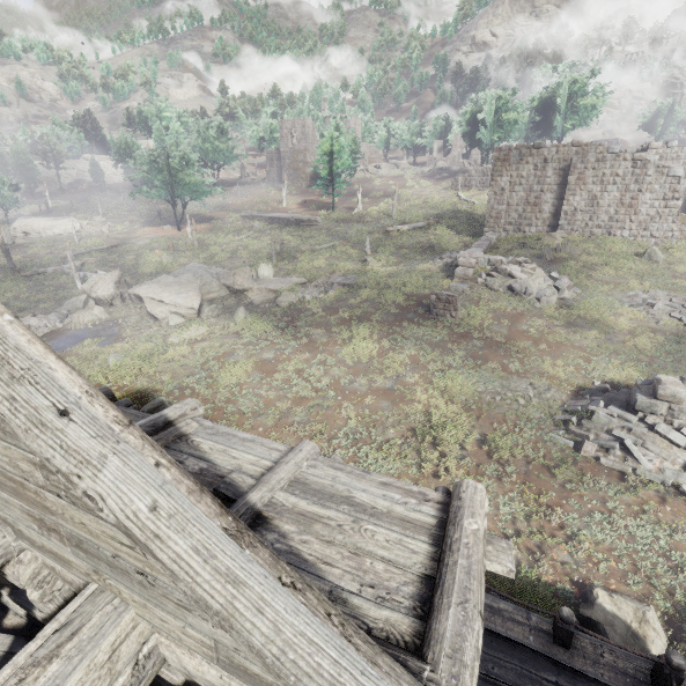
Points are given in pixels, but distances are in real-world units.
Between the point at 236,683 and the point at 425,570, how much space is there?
168 cm

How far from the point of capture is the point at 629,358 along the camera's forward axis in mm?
14471

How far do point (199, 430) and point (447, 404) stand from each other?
8.96 metres

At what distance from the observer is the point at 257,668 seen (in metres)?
2.36

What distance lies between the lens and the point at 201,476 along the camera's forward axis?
14.9 ft

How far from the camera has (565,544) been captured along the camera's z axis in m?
8.20

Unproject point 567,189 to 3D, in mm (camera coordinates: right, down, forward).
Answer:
(15476, -10649, 25177)

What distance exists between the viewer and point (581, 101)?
4642 centimetres

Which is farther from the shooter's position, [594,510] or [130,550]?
[594,510]

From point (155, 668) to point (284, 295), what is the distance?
18.7 m

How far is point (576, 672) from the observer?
5.02 m

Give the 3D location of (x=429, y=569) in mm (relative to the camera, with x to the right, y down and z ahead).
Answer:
(787, 2046, 3401)

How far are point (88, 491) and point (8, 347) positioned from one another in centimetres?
97

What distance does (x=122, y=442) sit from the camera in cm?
213

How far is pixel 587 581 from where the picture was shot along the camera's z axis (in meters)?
7.64

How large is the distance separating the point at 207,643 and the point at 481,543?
8.28ft

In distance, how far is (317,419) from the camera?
39.6 ft

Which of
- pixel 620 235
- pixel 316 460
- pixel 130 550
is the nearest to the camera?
pixel 130 550

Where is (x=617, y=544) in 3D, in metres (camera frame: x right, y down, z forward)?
(6.04, 4.41, 8.23)

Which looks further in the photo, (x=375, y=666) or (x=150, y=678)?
(x=150, y=678)

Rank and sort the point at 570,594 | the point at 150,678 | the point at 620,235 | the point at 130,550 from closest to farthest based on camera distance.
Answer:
the point at 130,550
the point at 150,678
the point at 570,594
the point at 620,235

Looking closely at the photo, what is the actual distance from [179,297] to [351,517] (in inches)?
788

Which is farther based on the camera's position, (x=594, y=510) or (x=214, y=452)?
(x=594, y=510)
